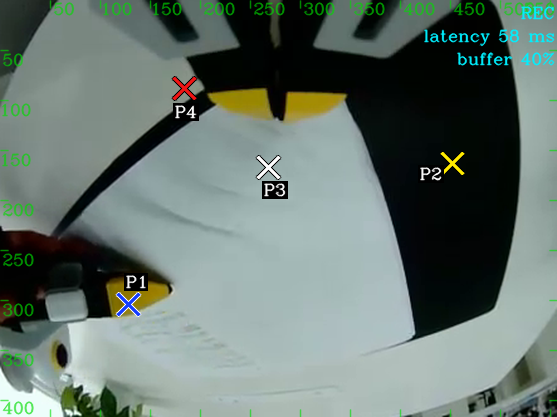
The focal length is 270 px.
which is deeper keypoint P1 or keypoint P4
keypoint P1
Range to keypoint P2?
about 0.135 m
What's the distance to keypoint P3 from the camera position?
about 0.142 m
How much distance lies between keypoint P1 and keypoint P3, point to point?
about 0.138 m
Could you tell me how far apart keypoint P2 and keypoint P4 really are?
about 0.157 m
